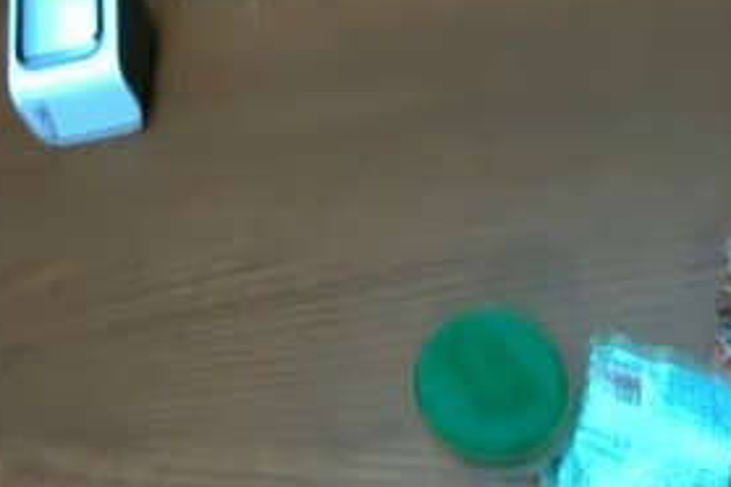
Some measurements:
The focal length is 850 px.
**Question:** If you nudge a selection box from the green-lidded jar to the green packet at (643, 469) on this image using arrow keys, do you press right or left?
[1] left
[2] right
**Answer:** [2] right

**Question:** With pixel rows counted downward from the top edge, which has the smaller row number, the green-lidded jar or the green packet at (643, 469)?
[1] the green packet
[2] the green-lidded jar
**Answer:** [2] the green-lidded jar

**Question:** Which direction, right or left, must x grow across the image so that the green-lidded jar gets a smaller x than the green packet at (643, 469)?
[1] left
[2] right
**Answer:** [2] right

